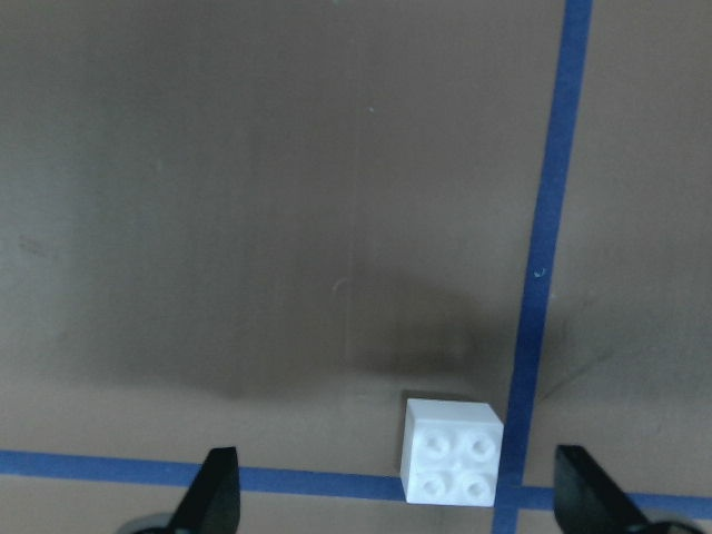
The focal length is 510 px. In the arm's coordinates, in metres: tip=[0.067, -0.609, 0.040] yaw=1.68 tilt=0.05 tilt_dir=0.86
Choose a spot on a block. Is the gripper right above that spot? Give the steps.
Block: pixel (453, 452)
Going straight down, the gripper lands at: (387, 403)
Error right in the picture ≈ 0.022 m
Error up in the picture ≈ -0.010 m
Picture right, in the arm's axes = (cos(yaw), sin(yaw)) = (cos(1.68), sin(1.68)) = (-0.109, 0.994)
Picture up, in the arm's axes = (-sin(yaw), cos(yaw)) = (-0.994, -0.109)
Move = error right * picture right + error up * picture up = 0.022 * (-0.109, 0.994) + (-0.010) * (-0.994, -0.109) = (0.008, 0.023) m
Target = tip + move = (0.067, -0.609) + (0.008, 0.023) = (0.075, -0.586) m
Distance to move = sqrt(0.008^2 + 0.023^2) = 0.024 m
Lined up (within 0.02 m)? 0.024 >= 0.02, so no
